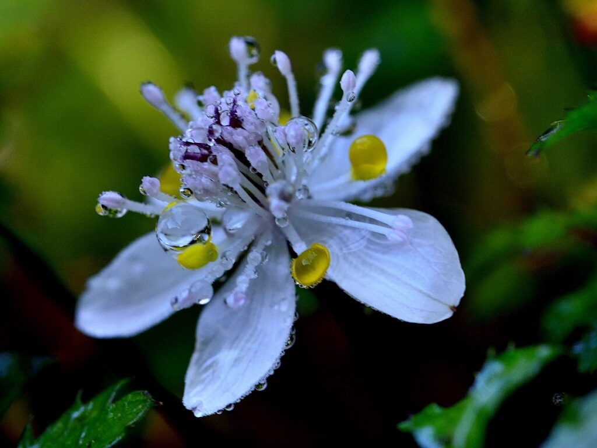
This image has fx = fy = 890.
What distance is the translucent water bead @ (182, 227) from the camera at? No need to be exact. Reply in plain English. 3 cm, roughly.
